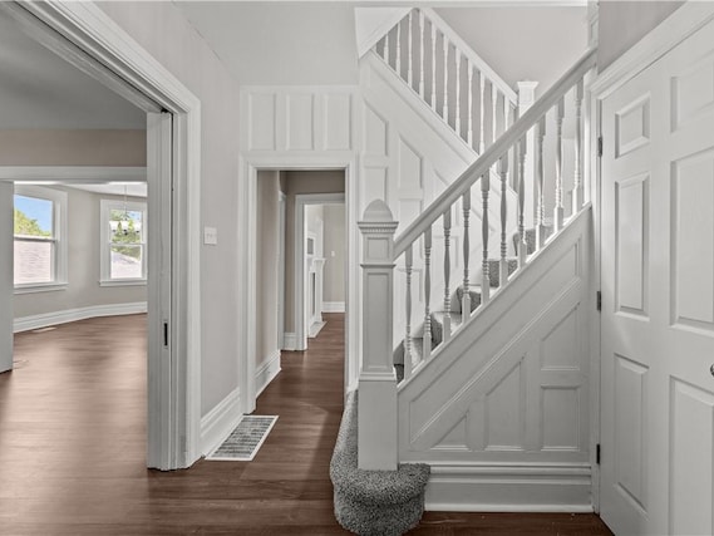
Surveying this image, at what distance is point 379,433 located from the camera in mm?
2150

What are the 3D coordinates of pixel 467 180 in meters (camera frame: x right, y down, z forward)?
(0.52, -0.41, 2.20)

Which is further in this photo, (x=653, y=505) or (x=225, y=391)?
(x=225, y=391)

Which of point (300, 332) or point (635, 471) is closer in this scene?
point (635, 471)

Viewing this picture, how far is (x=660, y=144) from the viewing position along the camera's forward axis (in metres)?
1.67

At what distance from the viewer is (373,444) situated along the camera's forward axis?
7.04 ft

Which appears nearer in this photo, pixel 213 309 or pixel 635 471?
pixel 635 471

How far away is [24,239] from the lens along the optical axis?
7561 millimetres

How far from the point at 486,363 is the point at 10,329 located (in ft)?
16.7

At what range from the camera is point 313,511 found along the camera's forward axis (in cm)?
219

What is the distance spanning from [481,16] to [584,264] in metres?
3.19

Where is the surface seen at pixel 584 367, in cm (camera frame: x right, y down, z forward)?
(106, 46, 218)

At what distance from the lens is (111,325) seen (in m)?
8.12

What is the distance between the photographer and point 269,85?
138 inches

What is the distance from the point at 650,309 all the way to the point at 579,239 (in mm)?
543

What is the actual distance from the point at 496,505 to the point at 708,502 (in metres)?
0.96

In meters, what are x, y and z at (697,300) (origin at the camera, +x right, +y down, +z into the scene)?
(1.09, 0.10, 1.48)

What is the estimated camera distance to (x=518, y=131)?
225cm

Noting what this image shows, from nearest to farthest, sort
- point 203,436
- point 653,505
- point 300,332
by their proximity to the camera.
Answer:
point 653,505, point 203,436, point 300,332

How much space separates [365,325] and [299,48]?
5.99 ft

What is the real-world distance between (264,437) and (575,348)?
2011 mm

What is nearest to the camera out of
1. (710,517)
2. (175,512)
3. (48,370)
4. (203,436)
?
(710,517)

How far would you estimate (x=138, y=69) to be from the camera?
2.11 meters
